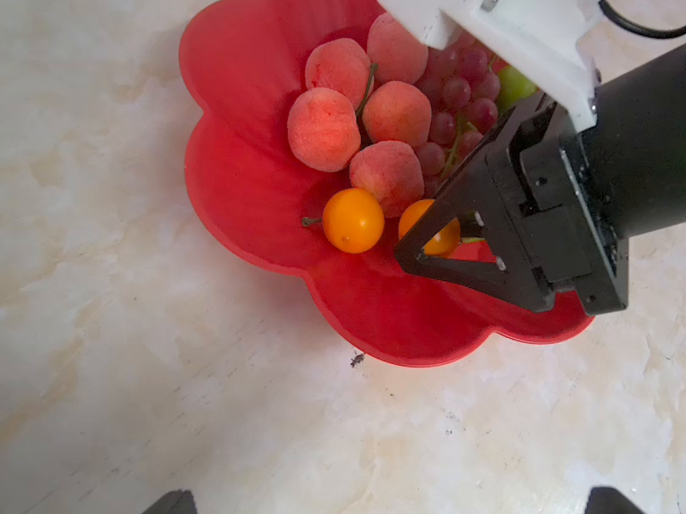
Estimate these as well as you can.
**Question:** The spot at (82,345) or the spot at (3,71), which one's closer?
**Answer:** the spot at (82,345)

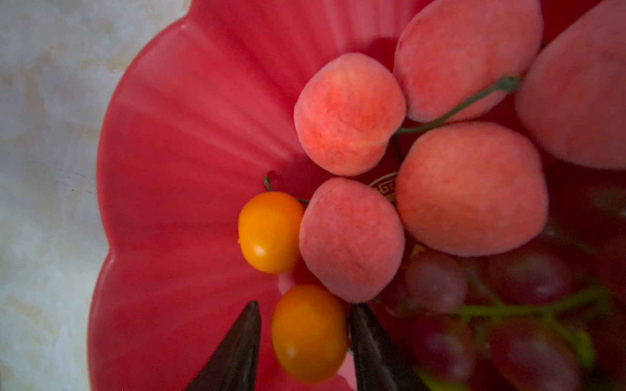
**Question:** The spot at (235,283) or the spot at (51,201), which one's closer?
**Answer:** the spot at (235,283)

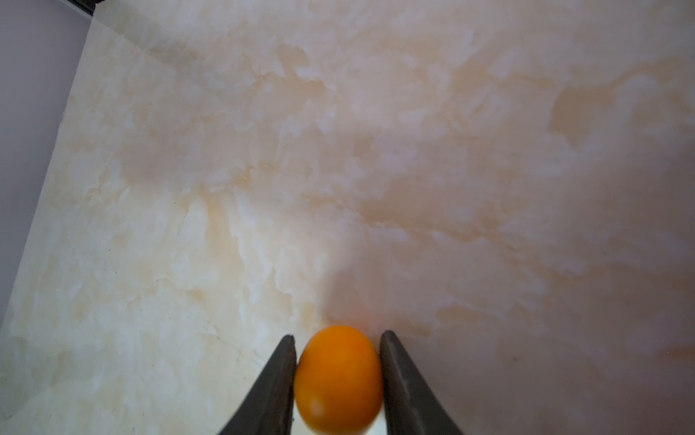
**Question:** The spot at (76,32) or the spot at (564,90), which one's closer?
**Answer:** the spot at (564,90)

